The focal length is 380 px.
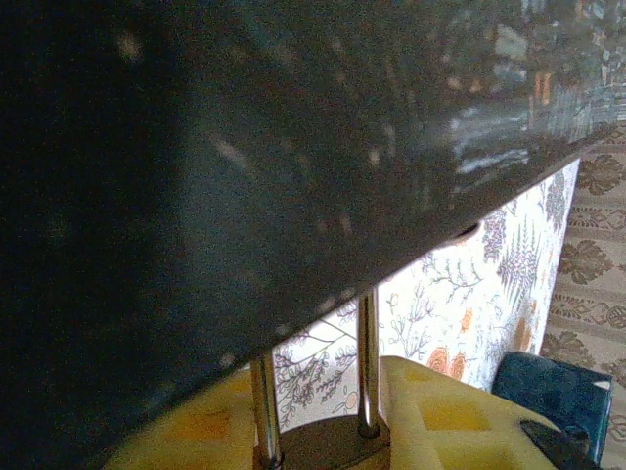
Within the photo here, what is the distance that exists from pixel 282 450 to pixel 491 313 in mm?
307

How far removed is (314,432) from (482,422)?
3.3 cm

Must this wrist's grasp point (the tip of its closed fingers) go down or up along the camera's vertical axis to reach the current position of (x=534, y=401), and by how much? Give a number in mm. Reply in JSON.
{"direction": "down", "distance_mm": 120}

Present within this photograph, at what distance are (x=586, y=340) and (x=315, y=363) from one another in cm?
54.2

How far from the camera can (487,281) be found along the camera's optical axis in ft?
1.03

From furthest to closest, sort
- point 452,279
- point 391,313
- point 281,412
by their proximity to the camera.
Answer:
point 452,279 > point 391,313 > point 281,412

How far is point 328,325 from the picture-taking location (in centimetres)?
16.3

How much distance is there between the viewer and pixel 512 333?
1.288 feet

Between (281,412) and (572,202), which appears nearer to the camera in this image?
(281,412)

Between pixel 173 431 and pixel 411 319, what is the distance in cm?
17.6

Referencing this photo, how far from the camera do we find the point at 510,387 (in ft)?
1.17

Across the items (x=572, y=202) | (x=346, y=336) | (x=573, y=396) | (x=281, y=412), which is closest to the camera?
(x=281, y=412)

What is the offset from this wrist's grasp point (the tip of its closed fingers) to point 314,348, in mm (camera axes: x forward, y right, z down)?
(64, -3, 12)

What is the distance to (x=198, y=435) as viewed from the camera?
0.206 ft

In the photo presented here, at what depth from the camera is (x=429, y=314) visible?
23.8 cm

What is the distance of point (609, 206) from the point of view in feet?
1.86

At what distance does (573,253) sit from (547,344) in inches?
5.68

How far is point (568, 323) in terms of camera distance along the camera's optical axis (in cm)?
55.2

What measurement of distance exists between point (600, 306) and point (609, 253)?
0.08 m

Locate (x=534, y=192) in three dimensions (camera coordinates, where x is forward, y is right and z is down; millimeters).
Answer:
(388, 224, -44)

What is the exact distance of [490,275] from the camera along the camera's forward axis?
317 mm

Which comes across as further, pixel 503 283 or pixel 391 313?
pixel 503 283

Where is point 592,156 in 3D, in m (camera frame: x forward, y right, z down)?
(0.603, 0.442, -0.127)

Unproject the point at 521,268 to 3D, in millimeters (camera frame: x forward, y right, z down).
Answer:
(390, 212, 34)

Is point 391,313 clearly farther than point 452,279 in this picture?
No

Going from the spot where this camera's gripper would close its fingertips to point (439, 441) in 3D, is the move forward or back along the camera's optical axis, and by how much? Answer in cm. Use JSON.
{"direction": "back", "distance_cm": 3.5}

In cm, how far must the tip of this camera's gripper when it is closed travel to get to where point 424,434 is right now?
3.8
